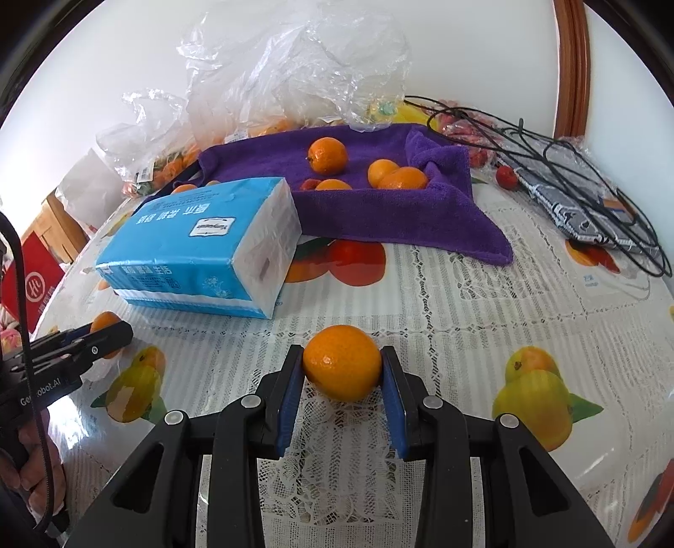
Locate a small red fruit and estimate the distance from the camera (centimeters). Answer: (506, 177), 23 centimetres
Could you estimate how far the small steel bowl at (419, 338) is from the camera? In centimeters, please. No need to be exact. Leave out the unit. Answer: not found
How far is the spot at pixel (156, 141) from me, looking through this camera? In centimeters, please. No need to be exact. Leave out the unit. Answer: 28
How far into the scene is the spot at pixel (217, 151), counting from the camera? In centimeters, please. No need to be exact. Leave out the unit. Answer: 34
